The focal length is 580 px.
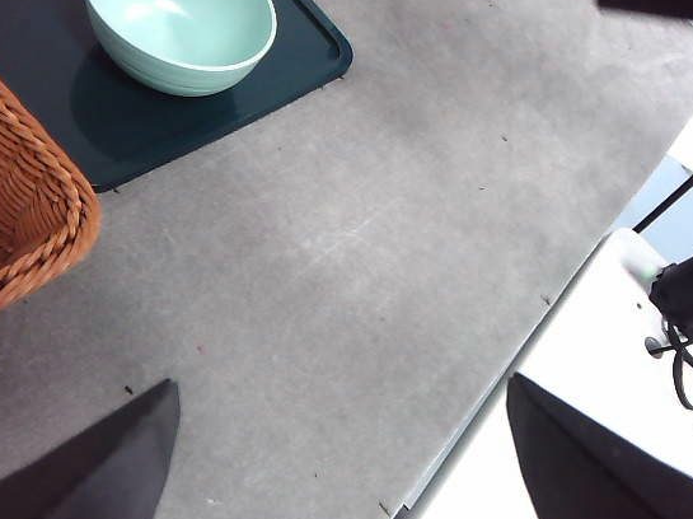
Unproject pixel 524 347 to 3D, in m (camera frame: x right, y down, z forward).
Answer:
(0.135, 0.067, 0.441)

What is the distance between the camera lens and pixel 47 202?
28.0cm

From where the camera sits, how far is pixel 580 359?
457 mm

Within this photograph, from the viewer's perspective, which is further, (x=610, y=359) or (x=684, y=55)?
(x=684, y=55)

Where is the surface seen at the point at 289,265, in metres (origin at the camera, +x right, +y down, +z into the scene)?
(-0.038, 0.004, 0.381)

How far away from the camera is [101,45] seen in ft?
1.21

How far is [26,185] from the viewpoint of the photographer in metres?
0.29

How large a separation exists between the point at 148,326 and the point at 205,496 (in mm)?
97

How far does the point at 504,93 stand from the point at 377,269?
0.27 meters

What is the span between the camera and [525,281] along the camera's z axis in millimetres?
467

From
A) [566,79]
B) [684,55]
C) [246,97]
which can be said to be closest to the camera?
[246,97]

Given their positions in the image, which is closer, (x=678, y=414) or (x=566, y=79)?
(x=678, y=414)

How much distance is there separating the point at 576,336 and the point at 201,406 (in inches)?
11.91

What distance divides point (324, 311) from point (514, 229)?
200 mm

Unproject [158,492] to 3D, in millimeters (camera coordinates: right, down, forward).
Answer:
(-36, 45, 112)

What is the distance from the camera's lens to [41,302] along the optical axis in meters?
0.31

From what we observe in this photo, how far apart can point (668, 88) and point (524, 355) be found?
0.48m

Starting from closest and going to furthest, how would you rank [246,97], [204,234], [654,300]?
[204,234]
[246,97]
[654,300]

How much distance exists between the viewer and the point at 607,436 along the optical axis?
0.306 ft

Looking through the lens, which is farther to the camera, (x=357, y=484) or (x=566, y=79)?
(x=566, y=79)

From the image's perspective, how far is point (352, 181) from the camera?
43.7 cm

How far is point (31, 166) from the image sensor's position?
11.05 inches

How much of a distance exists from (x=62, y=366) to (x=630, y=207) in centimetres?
52.3
